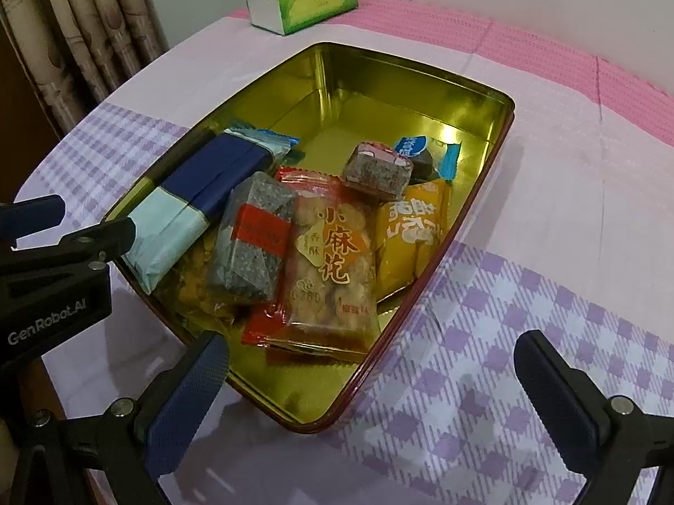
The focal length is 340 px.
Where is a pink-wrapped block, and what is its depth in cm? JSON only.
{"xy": [377, 170], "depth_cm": 17.0}
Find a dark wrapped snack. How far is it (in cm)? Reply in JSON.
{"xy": [423, 166], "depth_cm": 20.9}
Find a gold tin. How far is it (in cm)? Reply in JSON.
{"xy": [485, 102], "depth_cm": 22.6}
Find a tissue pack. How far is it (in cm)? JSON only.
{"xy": [304, 0], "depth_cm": 35.7}
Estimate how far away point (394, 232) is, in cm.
16.9
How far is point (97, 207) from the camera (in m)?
0.231
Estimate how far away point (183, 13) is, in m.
0.674
